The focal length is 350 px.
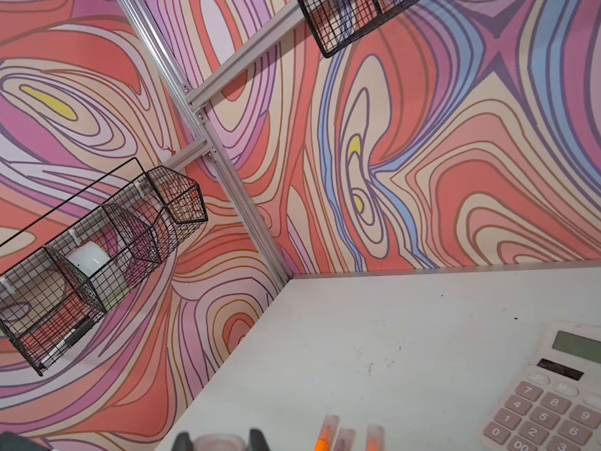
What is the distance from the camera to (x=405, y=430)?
42.4cm

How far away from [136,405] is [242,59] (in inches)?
25.32

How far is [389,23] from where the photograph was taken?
0.54m

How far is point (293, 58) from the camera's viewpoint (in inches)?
24.94

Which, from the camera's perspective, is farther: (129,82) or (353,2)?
(129,82)

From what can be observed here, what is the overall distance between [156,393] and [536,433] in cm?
58.1

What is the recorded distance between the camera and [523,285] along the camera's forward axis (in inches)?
21.59

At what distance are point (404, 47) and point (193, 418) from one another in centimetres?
64.9

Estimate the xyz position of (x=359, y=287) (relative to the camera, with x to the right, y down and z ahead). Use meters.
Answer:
(0.105, 0.114, 0.713)

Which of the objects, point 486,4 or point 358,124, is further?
point 358,124

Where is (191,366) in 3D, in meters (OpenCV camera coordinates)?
(-0.236, 0.286, 0.700)

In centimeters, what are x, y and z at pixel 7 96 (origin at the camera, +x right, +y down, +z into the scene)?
(-50.3, -21.3, 51.2)

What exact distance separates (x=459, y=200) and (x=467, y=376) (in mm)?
260

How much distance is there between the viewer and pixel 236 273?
821mm

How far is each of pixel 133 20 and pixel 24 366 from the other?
67.8cm

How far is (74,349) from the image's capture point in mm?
537

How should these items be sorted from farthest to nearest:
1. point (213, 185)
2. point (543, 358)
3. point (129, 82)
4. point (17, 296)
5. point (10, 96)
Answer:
point (213, 185) → point (129, 82) → point (10, 96) → point (17, 296) → point (543, 358)

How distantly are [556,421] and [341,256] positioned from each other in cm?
46.9

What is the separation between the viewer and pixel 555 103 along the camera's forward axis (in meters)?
0.51

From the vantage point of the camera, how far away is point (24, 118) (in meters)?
0.53

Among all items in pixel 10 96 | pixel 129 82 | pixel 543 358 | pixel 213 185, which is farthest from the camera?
pixel 213 185

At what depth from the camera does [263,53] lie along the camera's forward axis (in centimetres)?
61.7

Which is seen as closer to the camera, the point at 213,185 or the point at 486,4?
the point at 486,4
